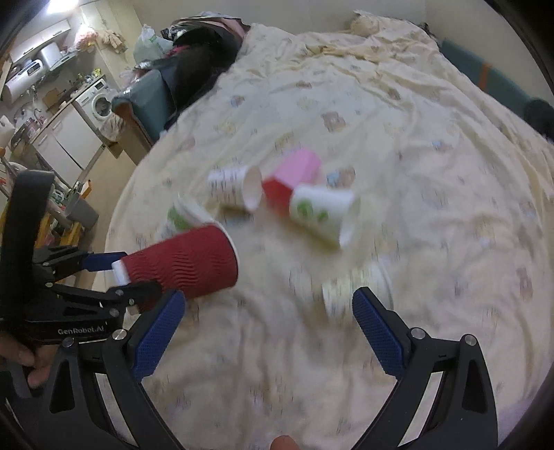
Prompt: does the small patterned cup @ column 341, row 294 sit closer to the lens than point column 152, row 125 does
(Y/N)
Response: Y

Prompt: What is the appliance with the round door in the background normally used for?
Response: It is normally used for washing clothes.

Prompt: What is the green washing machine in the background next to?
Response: The washing machine is white, and it's next to white cabinets.

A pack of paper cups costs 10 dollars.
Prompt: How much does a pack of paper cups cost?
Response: 10 dollars

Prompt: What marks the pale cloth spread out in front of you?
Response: It has a printed pattern of small, scattered motifs that look like leaves or flowers.

